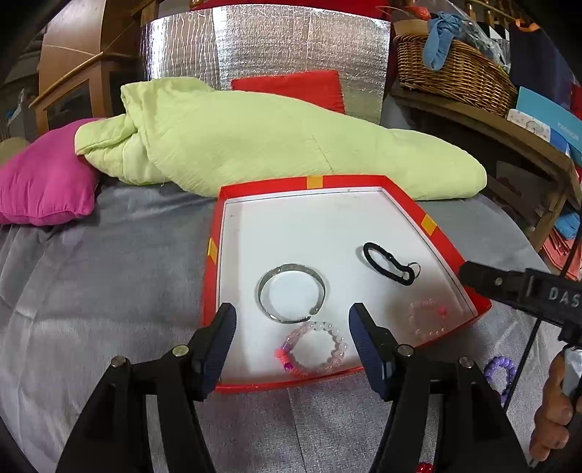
the point at (451, 155) range from camera: 349 millimeters.
far object the point at (377, 407) vs the point at (392, 236): The point at (392, 236).
estimated depth of the point at (201, 252): 252 millimeters.
the point at (196, 96) or the point at (432, 365) in front: The point at (432, 365).
the point at (389, 159) depth (from camera): 330 millimeters.
